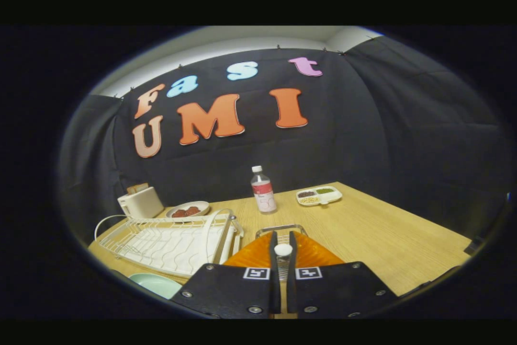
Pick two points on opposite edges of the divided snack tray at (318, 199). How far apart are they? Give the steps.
Real size ~ 16.3 cm
Edges: (296, 198), (341, 193)
Apparent size = sqrt((341 - 296)**2 + (198 - 193)**2) = 45 px
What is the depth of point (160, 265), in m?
0.219
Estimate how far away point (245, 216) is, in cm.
50.5
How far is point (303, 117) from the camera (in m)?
0.682
